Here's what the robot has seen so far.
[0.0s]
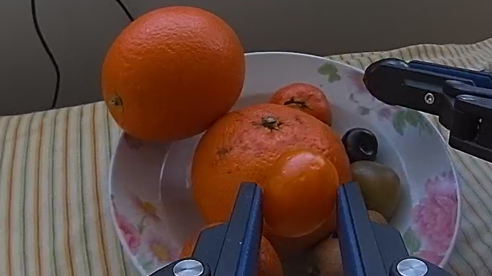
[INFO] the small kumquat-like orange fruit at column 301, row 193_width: 2 cm
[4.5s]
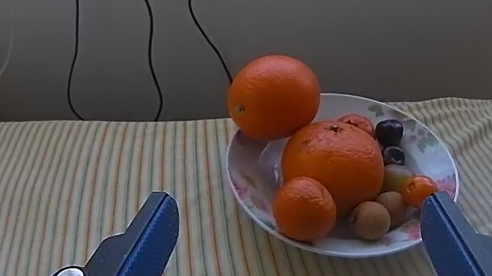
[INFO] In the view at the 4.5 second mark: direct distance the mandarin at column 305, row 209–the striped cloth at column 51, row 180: 21 cm
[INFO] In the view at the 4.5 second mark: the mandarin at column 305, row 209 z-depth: 22 cm
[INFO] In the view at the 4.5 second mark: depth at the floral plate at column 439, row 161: 30 cm
